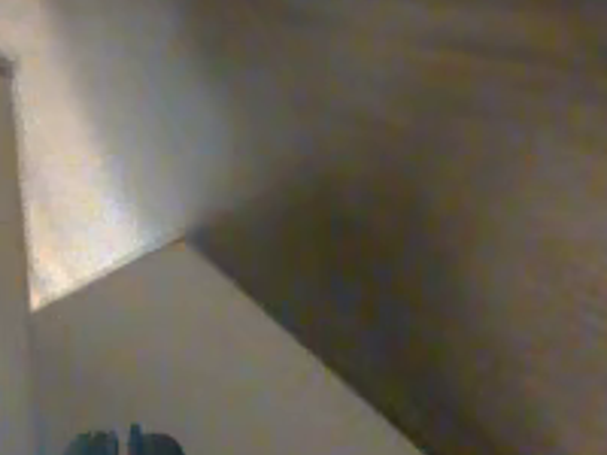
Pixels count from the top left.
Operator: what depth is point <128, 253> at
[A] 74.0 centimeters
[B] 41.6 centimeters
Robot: [B] 41.6 centimeters
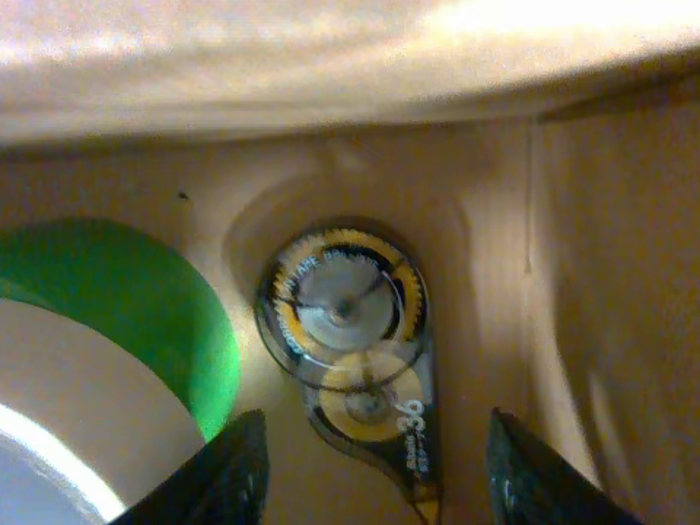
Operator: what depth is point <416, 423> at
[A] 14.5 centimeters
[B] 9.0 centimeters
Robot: [A] 14.5 centimeters
